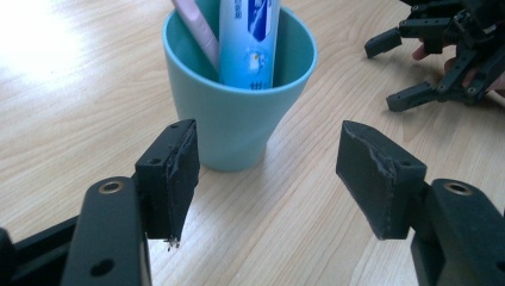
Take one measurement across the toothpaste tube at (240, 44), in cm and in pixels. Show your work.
Real size ≈ 3.3 cm
Opposite edges: (219, 44), (275, 44)
Apparent size = 275 − 219 = 56 px
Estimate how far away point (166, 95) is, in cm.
24.0
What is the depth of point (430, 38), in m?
0.294
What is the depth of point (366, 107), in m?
0.279
